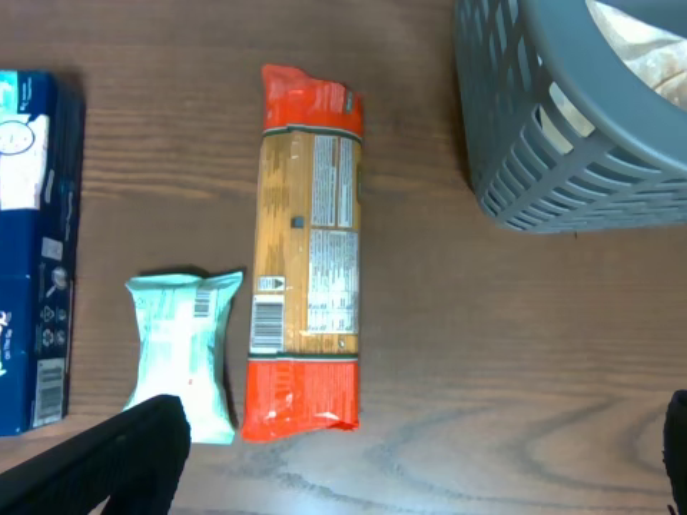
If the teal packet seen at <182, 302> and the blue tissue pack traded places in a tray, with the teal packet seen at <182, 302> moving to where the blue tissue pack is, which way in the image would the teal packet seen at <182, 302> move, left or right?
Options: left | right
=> left
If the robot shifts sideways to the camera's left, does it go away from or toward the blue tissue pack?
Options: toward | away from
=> toward
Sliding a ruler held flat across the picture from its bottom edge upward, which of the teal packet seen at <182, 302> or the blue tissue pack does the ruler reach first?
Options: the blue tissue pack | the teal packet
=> the teal packet
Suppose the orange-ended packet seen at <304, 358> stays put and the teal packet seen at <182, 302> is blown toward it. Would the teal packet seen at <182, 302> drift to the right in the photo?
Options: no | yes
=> yes
